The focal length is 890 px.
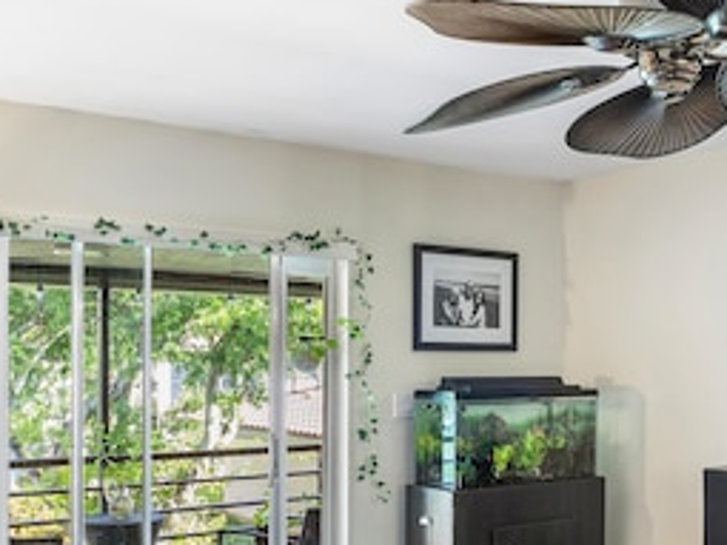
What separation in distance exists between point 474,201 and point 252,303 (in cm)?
142

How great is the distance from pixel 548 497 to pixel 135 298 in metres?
2.23

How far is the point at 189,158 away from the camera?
4179mm

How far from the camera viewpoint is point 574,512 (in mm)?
4452

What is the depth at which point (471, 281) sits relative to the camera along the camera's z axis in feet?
16.0

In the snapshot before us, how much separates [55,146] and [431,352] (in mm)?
2066

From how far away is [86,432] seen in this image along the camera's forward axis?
3889 millimetres

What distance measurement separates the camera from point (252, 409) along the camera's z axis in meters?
4.26

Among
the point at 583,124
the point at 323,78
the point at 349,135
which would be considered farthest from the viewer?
the point at 349,135

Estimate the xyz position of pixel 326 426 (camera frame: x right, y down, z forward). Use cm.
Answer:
(-18, 78, 439)

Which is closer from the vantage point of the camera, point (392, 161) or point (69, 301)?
point (69, 301)

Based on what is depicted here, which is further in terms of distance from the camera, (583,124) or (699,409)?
(699,409)

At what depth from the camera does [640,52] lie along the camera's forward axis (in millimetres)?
1800

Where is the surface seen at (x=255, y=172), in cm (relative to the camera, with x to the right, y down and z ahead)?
(-50, -45, 433)

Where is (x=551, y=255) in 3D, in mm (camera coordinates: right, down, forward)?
(1107, -85, 5196)

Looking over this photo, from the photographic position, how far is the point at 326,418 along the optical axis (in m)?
4.40

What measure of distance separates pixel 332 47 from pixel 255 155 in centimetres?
130

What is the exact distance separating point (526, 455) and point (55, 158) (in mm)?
2610

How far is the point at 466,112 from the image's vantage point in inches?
85.1

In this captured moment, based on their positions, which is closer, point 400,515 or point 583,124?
point 583,124

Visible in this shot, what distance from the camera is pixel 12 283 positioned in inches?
151

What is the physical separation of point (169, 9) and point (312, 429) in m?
2.21

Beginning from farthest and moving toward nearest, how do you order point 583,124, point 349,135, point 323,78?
1. point 349,135
2. point 323,78
3. point 583,124
